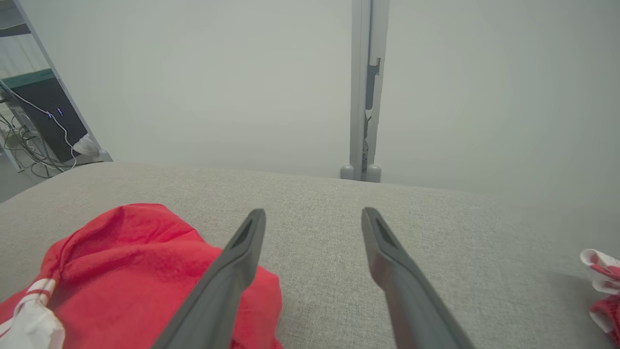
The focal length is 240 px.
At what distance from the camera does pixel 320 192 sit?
35.9 centimetres

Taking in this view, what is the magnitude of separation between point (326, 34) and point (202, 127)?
0.46m

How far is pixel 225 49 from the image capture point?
0.59 m

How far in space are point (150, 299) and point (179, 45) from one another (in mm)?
670

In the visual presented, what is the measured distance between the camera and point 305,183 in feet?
1.27

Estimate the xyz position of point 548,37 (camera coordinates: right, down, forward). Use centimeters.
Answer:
(43.8, -28.6, 40.7)

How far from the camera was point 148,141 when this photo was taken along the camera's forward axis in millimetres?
843

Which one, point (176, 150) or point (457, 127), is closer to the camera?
point (457, 127)

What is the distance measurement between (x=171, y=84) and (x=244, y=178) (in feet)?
1.62

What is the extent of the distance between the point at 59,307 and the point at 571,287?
0.45 m

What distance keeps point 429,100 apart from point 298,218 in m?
0.44

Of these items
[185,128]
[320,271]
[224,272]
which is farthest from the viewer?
[185,128]

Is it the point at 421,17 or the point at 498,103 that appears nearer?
the point at 421,17

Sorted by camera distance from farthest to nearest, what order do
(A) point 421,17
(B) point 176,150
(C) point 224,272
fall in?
1. (B) point 176,150
2. (A) point 421,17
3. (C) point 224,272

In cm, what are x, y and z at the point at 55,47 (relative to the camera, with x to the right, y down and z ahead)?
(-80.7, -46.7, 71.4)

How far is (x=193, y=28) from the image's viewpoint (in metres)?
0.58

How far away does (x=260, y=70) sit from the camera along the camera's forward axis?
593 mm

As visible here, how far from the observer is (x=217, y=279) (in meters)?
0.07

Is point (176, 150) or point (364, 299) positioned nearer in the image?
point (364, 299)

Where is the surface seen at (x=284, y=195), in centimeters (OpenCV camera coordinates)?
(-3.6, 0.2, 35.3)

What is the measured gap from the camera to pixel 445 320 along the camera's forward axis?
0.06 meters

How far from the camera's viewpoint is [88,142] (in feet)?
4.19

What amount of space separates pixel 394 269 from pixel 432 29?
21.99 inches
